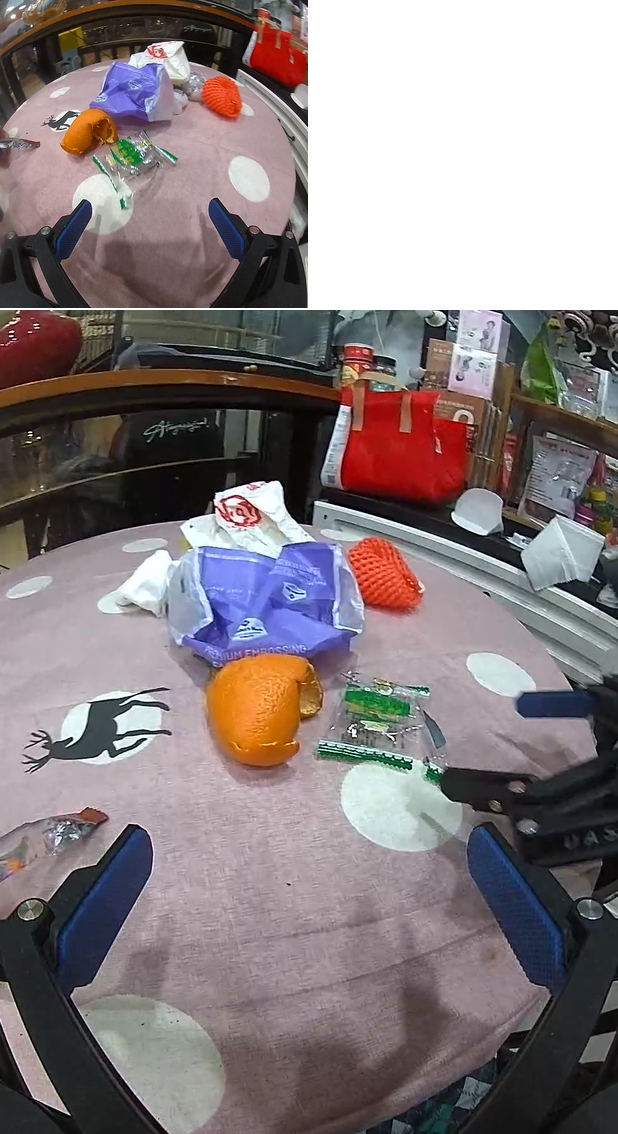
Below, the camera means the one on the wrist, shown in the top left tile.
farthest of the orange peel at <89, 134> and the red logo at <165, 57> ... The red logo
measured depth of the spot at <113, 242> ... 0.111m
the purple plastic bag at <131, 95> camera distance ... 0.181m
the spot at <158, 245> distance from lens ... 0.111m
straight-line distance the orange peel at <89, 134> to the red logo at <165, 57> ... 0.207m
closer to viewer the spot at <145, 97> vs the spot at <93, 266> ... The spot at <93, 266>
